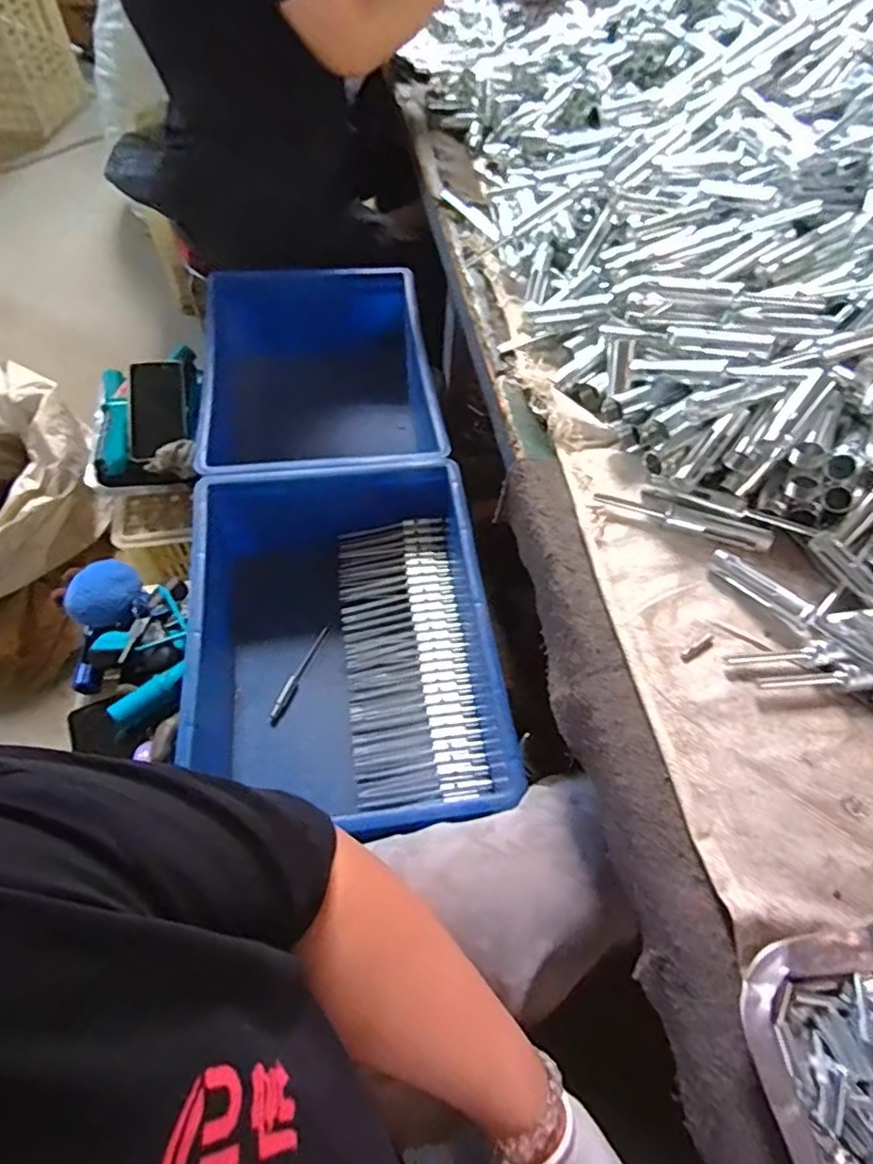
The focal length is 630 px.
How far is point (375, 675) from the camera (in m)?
0.62
